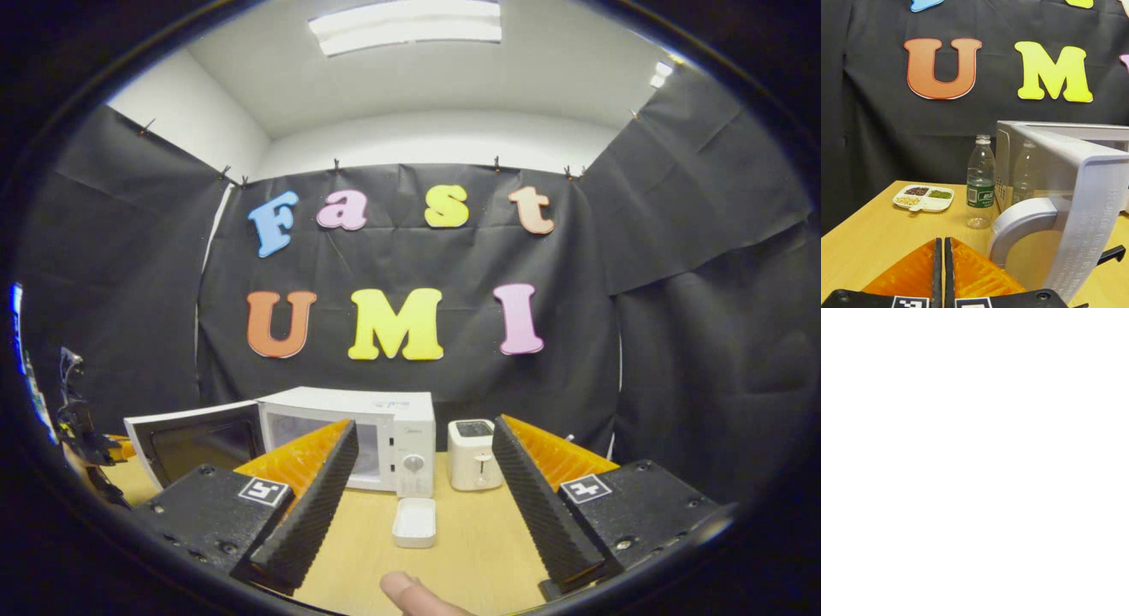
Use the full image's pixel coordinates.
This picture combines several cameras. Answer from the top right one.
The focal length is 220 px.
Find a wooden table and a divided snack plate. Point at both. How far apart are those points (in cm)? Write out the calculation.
Wooden table: at (855, 244), depth: about 34.4 cm
Divided snack plate: at (921, 192), depth: about 60.4 cm
Offset across the image: about 10.8 cm
Depth offset = 60.4 - 34.4 = 26.0 cm
Distance = sqrt(offset across the image^2 + depth offset^2) = sqrt(10.8^2 + 26.0^2) = 28.2 cm
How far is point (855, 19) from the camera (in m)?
0.773
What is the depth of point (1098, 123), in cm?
77.5
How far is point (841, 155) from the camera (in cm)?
77.6
